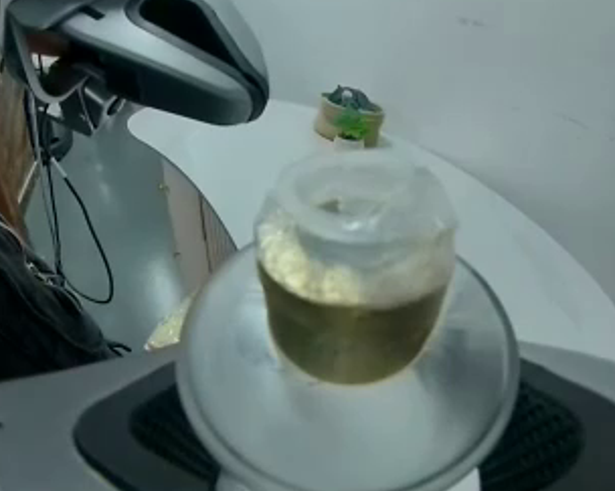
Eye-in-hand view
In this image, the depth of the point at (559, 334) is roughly 28.2 cm.
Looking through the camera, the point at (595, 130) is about 36.4 cm away.
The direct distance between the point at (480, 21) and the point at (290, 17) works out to 86.8 cm.
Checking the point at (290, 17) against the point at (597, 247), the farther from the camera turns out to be the point at (290, 17).
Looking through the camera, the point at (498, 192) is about 56.7 cm away.
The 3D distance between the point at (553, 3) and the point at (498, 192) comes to 39.8 cm.
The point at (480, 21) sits 46.3 cm from the camera.
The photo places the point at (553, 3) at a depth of 33.1 cm.
